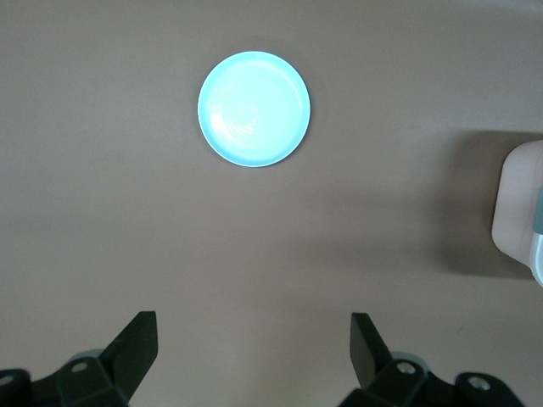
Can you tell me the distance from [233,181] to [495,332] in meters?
0.560

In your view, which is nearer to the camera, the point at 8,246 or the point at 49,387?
the point at 49,387

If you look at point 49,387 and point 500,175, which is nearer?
point 49,387

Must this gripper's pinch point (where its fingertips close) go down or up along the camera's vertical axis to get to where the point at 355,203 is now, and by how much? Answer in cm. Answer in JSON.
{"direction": "up", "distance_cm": 6.9}

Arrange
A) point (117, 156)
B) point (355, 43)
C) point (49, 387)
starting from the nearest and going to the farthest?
point (49, 387)
point (355, 43)
point (117, 156)

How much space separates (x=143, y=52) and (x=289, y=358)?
61.0 cm

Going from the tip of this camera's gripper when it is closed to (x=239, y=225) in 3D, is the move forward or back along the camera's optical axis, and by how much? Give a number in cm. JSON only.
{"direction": "forward", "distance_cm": 42.7}

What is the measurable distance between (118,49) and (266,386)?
671 millimetres

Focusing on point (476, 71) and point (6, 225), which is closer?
point (476, 71)

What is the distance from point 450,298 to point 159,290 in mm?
538

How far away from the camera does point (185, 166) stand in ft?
1.893

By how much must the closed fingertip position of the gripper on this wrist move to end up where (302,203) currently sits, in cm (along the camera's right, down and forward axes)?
(6.0, -6.8, 41.7)

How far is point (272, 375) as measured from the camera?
25.05 inches

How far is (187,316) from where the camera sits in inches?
24.50

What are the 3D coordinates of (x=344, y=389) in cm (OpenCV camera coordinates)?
(13.6, 35.6, 63.7)

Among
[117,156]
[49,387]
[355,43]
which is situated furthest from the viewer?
[117,156]

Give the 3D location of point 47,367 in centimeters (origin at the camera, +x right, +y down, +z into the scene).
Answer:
(-45.0, 31.9, 64.9)

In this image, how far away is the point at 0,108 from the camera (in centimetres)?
57.0

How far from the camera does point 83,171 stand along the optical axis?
0.584m

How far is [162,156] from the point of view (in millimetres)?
575

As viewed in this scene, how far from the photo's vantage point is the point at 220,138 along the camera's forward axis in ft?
1.840

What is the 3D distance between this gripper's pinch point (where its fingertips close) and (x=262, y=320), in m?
0.479

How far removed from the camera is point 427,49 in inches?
21.05

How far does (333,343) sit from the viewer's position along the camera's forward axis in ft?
2.041

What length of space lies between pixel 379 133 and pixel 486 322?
406 mm

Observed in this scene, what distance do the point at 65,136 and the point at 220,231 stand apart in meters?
0.319

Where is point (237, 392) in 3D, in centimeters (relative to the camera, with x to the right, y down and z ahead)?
(-7.3, 36.6, 64.5)
